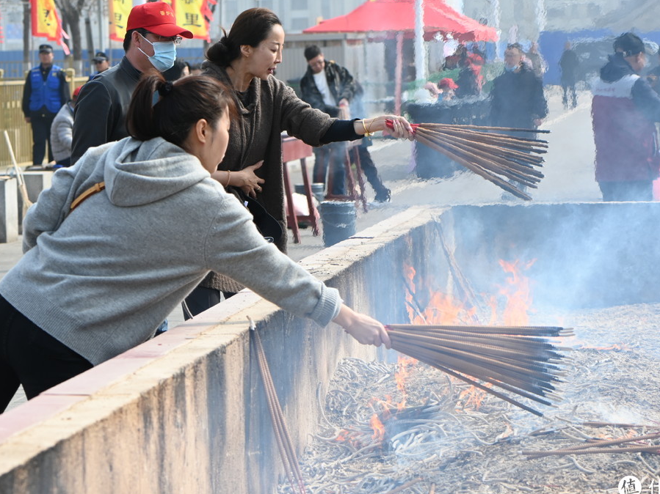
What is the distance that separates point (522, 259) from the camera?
722 centimetres

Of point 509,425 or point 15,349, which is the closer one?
point 15,349

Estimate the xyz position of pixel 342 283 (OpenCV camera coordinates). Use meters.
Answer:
(0.06, 0.17, 4.52)

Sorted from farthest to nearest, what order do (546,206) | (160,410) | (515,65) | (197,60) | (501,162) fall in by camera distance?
(197,60), (515,65), (546,206), (501,162), (160,410)

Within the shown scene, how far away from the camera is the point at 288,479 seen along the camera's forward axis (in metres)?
3.56

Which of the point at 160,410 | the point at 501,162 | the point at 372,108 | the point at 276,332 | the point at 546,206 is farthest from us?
the point at 372,108

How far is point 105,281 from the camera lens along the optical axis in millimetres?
2620

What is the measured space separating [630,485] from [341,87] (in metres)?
9.46

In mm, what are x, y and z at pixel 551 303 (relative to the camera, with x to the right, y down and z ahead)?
(1623, 416, 7120)

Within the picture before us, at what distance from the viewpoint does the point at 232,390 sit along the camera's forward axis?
319 centimetres

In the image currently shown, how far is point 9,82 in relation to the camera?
14.7 meters

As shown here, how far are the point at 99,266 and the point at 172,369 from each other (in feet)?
1.23

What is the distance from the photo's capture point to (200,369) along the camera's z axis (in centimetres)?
294

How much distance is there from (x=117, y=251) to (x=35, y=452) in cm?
72

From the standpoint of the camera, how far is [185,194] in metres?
2.63

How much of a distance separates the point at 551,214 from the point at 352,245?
95.6 inches

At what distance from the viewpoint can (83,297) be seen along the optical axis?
103 inches

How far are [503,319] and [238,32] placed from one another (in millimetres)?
2969

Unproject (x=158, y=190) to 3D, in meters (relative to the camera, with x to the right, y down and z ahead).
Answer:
(-0.46, -0.15, 2.61)

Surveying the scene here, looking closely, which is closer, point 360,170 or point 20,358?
point 20,358

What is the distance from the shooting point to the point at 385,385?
4440 millimetres

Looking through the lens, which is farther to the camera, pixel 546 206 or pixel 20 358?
pixel 546 206

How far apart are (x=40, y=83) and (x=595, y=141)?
9334 millimetres
